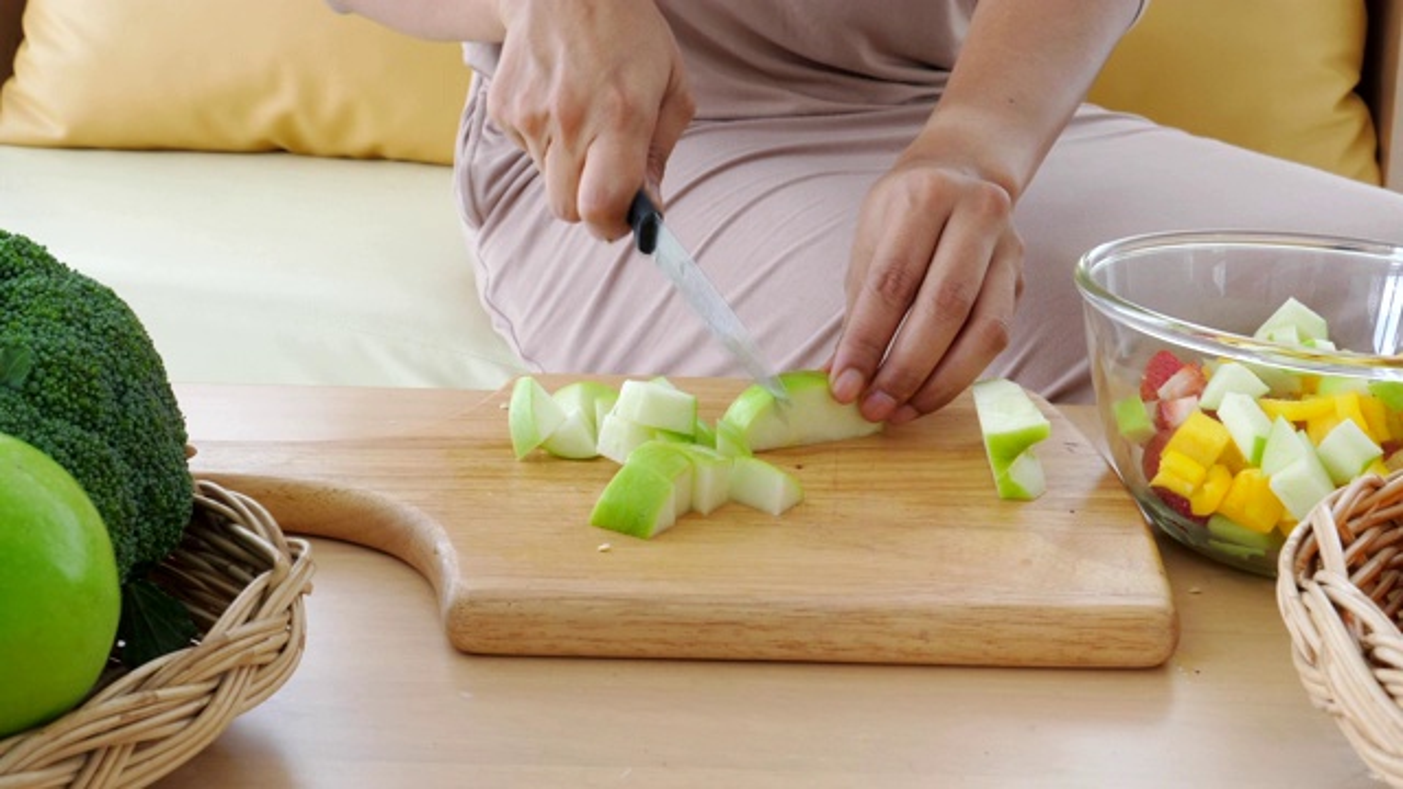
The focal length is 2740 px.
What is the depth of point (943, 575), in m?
1.059
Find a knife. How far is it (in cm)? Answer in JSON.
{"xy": [700, 292], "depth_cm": 120.6}
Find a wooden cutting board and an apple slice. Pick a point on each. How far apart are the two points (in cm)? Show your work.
Wooden cutting board: at (735, 562), depth ~ 107.0 cm
Apple slice: at (796, 415), depth ~ 118.9 cm
Difference across the image ~ 6.3 cm
Depth difference = 118.9 - 107.0 = 11.9 cm
Distance = sqrt(difference across the image**2 + depth difference**2) = sqrt(6.3**2 + 11.9**2) = 13.5 cm
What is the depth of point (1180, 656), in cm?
103.9
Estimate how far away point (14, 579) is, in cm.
83.8
